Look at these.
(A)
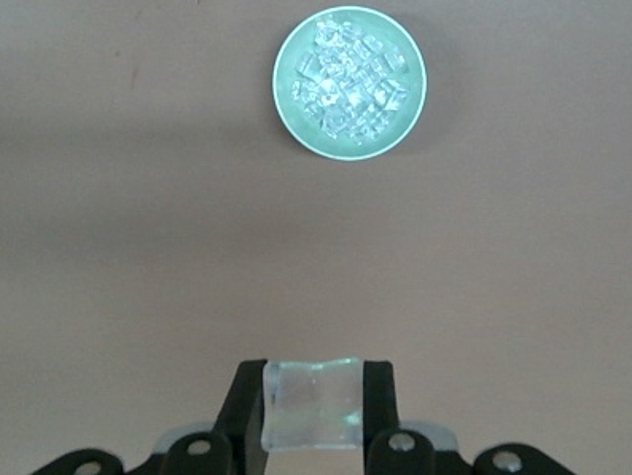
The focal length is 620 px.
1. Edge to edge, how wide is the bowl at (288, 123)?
~136 mm
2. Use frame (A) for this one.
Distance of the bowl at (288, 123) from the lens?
~550 mm
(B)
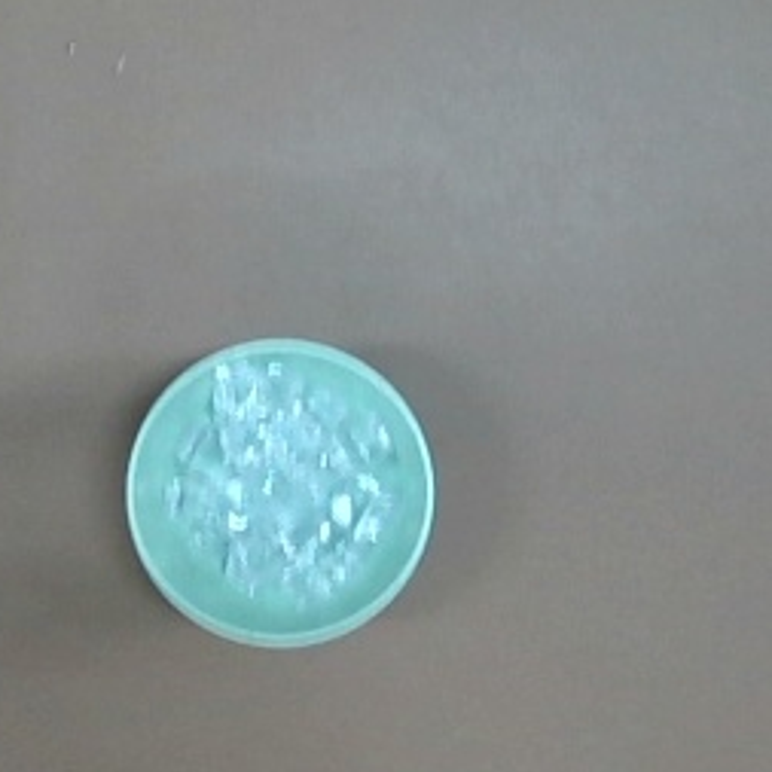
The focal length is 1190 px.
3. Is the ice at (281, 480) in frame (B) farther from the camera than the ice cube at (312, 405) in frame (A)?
Yes
